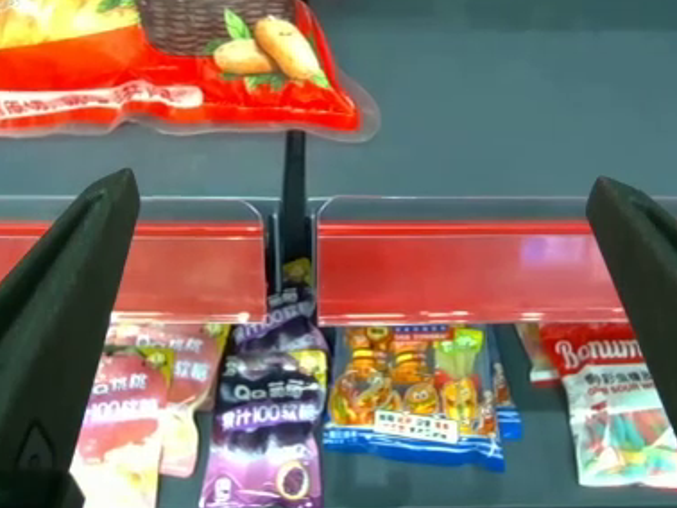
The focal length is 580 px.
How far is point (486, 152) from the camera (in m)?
0.237
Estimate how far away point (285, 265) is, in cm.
22.6
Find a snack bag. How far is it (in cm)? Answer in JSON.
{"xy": [414, 390], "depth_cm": 56.1}
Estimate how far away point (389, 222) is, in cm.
21.2
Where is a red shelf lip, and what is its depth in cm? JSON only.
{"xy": [405, 270], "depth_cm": 21.6}
